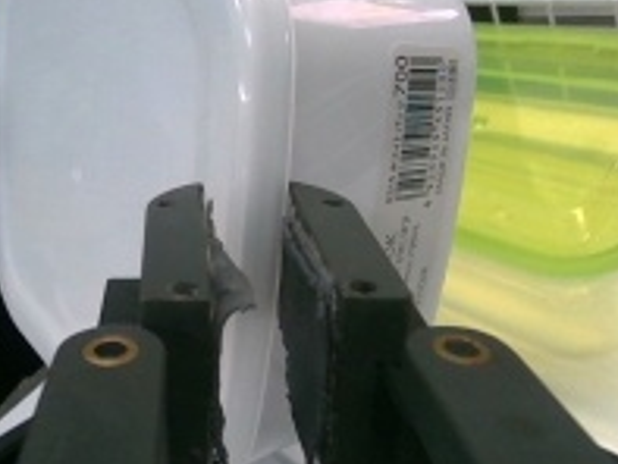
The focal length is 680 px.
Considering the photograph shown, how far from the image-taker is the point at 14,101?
18.3 centimetres

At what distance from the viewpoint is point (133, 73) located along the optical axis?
14.1cm

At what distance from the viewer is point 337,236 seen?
90 mm

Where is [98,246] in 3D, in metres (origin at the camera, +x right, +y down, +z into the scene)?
(-0.054, 0.004, 0.170)

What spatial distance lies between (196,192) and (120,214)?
63 millimetres

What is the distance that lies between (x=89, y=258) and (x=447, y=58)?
0.10 meters

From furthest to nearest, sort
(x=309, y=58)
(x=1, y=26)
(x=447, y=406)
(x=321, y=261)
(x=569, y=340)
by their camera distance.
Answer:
(x=569, y=340) → (x=1, y=26) → (x=309, y=58) → (x=321, y=261) → (x=447, y=406)

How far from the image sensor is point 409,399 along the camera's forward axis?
0.07 m

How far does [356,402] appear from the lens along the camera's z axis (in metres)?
0.08

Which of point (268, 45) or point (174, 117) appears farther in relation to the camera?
point (174, 117)

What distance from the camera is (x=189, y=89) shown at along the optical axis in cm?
12.1

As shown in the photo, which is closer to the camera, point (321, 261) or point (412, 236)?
point (321, 261)

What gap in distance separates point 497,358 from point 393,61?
8.1 centimetres

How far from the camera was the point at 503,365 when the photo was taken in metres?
0.07

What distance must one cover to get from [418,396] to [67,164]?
0.13 m

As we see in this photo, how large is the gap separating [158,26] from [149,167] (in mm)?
32

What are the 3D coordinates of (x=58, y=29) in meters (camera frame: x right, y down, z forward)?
(-0.063, -0.051, 0.162)

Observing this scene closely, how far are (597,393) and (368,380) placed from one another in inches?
6.24

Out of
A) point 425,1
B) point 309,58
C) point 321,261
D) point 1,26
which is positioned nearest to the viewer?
point 321,261

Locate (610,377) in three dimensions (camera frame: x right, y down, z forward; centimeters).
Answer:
(8.6, 4.2, 21.8)

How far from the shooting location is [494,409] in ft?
0.21

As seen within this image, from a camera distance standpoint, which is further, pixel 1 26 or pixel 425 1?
pixel 1 26

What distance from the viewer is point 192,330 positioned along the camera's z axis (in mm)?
75
